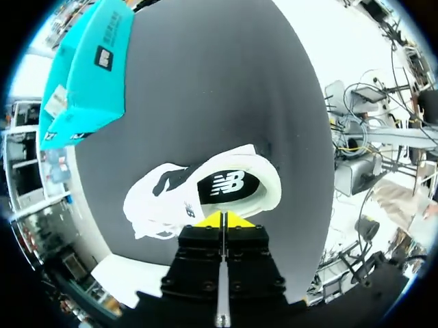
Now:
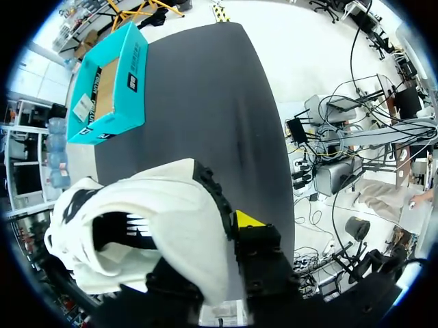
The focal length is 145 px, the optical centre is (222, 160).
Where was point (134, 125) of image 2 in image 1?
[110, 118]
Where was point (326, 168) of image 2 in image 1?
[348, 165]
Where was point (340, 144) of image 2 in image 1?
[363, 139]
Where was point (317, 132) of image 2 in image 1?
[338, 122]
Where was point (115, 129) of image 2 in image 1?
[85, 127]
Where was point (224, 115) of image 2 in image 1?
[245, 97]
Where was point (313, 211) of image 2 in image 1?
hidden
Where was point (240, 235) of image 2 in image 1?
on the gripper
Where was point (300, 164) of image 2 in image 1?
hidden
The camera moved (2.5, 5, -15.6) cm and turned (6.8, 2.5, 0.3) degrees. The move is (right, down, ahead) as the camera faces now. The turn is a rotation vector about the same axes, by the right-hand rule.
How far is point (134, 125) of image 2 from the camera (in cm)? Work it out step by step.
Same point in image 1: (110, 118)
Lens distortion: too large to triangulate
Depth ~ 38.6 cm
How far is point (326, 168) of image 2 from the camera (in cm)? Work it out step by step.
Same point in image 1: (348, 165)
Lens distortion: too large to triangulate
Depth ~ 85.0 cm
